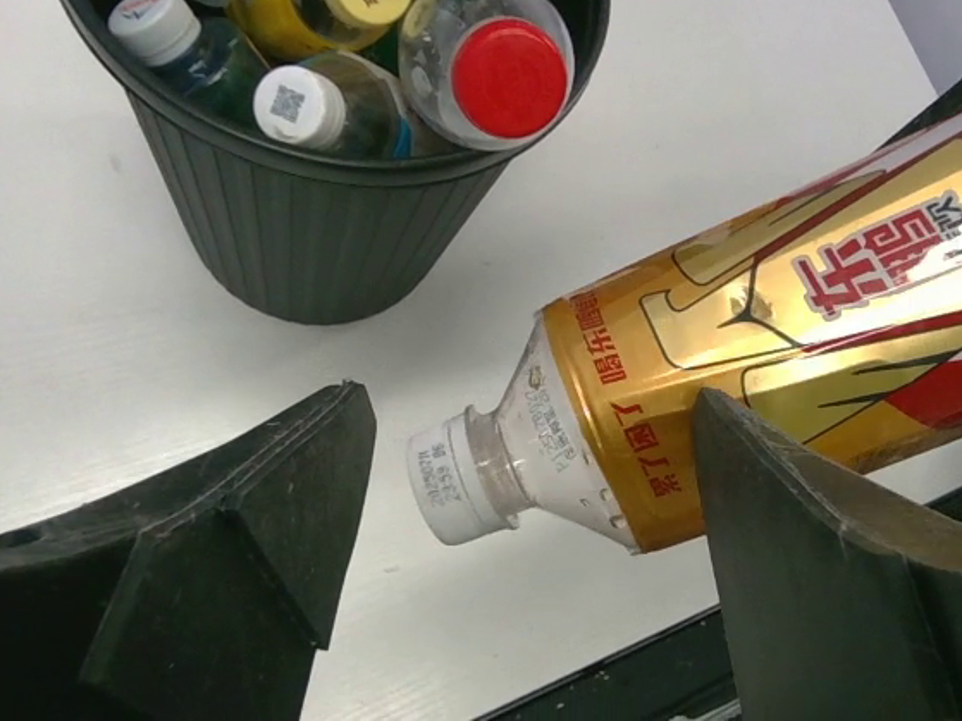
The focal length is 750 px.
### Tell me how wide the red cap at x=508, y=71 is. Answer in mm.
Around 31 mm, I'd say.

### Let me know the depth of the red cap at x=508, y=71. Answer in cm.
Looks like 19.8 cm.

